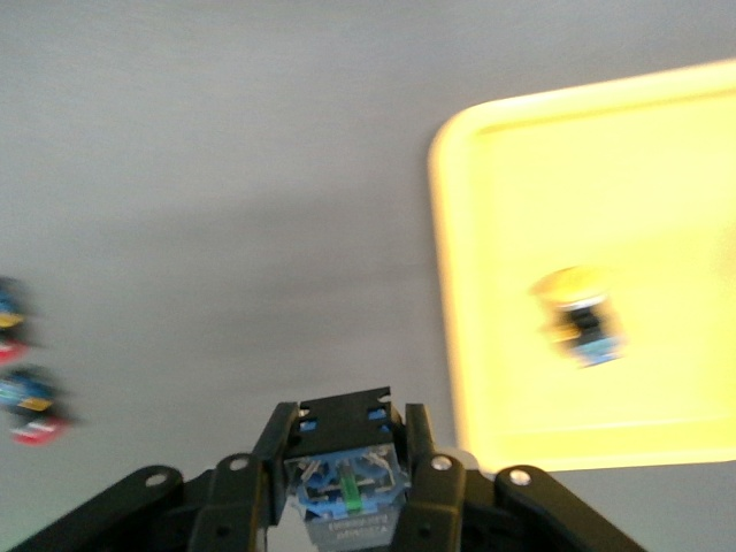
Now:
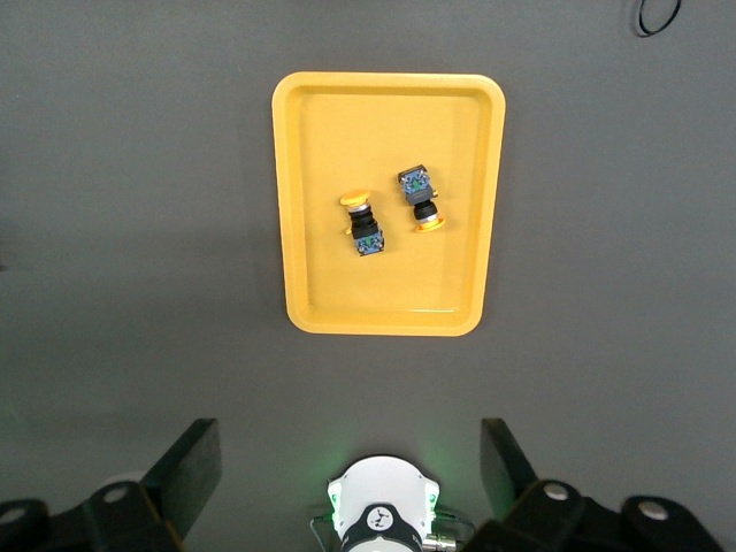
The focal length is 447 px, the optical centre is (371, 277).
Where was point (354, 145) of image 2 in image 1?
[567, 202]
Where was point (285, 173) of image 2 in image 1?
[462, 263]
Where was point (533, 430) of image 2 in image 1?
out of view
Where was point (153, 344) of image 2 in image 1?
hidden
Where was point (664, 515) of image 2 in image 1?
on the gripper
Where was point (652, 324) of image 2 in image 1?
out of view
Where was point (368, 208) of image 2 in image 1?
[601, 301]
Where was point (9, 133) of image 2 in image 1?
[56, 253]
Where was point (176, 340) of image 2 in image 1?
hidden
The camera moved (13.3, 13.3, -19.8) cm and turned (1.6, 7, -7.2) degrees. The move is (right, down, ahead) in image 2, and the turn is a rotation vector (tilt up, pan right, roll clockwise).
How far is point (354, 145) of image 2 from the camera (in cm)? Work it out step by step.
In image 1: (567, 202)
Lens distortion: small
Corrected for the turn = (567, 202) rotated by (-1.6, -7, 7.2) degrees = (511, 238)
Shift in x = 511 - 354 = 157 px
Pixels from centre = 511 - 371 = 140 px
Depth = (focal length · move right - pixels from centre · move ahead) / shift = (447 · 13.3 - 140 · (-19.8)) / 157 = (5945.1 - (-2772)) / 157 = 8717.1 / 157 = 55.5 cm
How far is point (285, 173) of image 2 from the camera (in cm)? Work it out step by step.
In image 1: (462, 263)
Lens distortion: small
Corrected for the turn = (462, 263) rotated by (-1.6, -7, 7.2) degrees = (407, 284)
Shift in x = 407 - 285 = 122 px
Pixels from centre = 407 - 371 = 36 px
Depth = (focal length · move right - pixels from centre · move ahead) / shift = (447 · 13.3 - 36 · (-19.8)) / 122 = (5945.1 - (-712.8)) / 122 = 6657.9 / 122 = 54.6 cm
